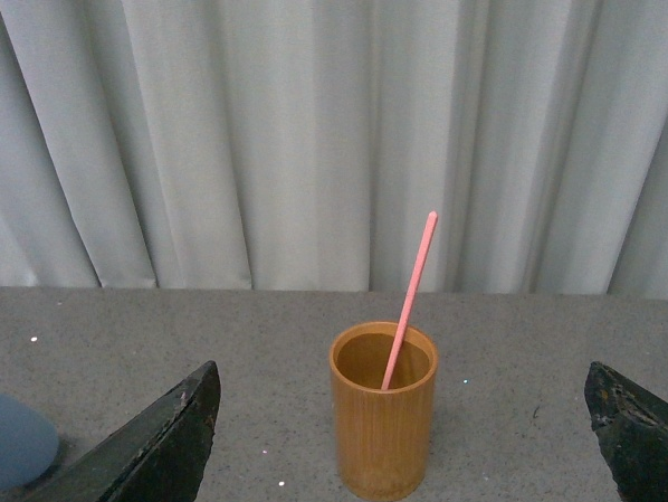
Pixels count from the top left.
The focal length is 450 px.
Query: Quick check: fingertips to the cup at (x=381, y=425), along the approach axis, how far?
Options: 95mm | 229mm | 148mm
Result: 148mm
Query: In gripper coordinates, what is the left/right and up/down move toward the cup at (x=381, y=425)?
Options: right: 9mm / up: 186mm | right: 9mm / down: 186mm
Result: right: 9mm / down: 186mm
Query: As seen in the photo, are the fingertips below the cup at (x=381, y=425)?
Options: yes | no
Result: no
